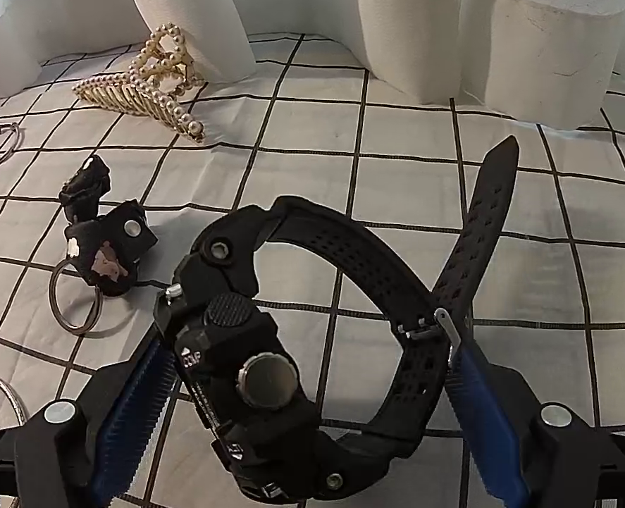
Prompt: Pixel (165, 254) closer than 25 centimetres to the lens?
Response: yes

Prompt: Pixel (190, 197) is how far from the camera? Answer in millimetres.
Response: roughly 184 millimetres

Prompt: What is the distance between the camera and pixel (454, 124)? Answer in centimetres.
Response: roughly 19.9 centimetres

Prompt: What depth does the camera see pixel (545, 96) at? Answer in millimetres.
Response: roughly 179 millimetres

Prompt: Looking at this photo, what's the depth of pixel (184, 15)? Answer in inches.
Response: roughly 7.7 inches

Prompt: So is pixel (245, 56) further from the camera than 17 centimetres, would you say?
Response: yes

